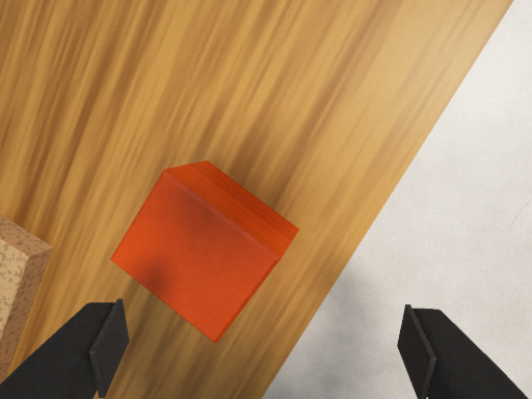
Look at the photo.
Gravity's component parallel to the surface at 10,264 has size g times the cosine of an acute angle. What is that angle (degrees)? 90°
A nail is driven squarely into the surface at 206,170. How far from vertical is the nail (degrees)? 90°
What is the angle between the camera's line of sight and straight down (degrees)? 17°
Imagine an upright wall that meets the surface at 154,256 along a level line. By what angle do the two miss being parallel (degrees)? 90°
